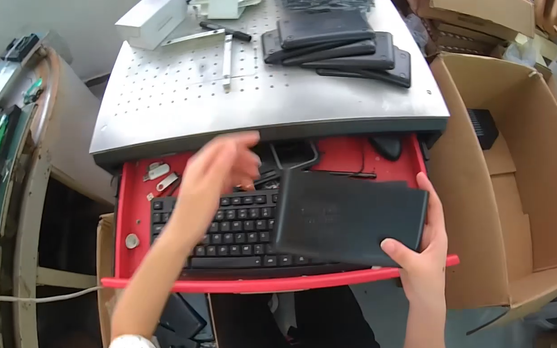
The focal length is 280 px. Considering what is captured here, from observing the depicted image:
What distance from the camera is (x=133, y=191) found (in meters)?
0.479

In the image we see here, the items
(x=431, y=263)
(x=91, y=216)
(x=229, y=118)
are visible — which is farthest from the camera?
(x=91, y=216)

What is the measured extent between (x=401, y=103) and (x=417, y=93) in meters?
0.047

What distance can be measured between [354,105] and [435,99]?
159 millimetres

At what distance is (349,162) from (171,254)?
12.76 inches

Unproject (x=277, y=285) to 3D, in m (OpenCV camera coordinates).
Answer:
(-0.001, 0.157, 0.368)

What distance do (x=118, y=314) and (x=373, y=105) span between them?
1.572 ft

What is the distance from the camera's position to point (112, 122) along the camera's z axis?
1.449ft

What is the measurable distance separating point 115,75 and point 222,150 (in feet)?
1.384

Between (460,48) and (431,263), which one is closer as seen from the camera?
(431,263)

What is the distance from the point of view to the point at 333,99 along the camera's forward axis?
16.69 inches

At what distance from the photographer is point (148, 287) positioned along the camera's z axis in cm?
27.7

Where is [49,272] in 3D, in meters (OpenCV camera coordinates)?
(-0.666, 0.279, 0.553)

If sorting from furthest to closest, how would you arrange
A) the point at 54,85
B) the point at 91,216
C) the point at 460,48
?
the point at 91,216 > the point at 460,48 > the point at 54,85

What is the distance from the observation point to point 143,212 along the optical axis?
465mm

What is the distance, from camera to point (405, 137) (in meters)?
0.458

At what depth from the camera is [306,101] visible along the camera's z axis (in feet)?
1.387

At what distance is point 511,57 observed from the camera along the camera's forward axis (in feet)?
2.642

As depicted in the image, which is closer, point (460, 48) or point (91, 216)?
point (460, 48)

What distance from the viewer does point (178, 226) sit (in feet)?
0.857

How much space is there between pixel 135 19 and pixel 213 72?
228 mm

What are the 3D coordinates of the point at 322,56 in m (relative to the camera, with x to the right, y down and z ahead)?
(0.074, -0.197, 0.429)
